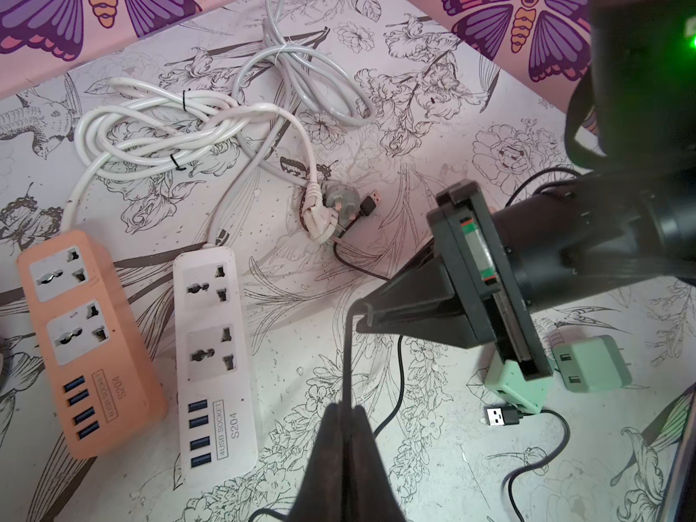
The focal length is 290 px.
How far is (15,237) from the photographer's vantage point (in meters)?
0.260

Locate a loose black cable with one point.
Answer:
(402, 375)

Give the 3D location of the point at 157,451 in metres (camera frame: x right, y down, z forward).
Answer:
(-0.141, 0.132, 0.218)

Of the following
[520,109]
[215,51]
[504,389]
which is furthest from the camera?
[520,109]

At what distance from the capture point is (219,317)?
22.8 centimetres

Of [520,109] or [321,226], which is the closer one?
[321,226]

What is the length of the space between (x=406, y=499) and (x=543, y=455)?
0.408 feet

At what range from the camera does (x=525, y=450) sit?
25.2 cm

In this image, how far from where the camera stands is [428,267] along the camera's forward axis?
0.153 metres

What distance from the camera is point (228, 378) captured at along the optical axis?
21.4 centimetres

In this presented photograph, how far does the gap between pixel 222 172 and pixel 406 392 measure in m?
0.274

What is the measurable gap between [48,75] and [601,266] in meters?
0.555

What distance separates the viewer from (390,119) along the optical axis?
373 millimetres

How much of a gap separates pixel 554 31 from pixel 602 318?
1.223ft

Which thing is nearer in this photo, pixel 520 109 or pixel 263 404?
pixel 263 404

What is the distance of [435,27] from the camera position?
0.459m

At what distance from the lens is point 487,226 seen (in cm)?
13.7

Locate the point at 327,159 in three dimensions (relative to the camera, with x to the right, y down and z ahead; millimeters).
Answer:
(-24, -110, 337)
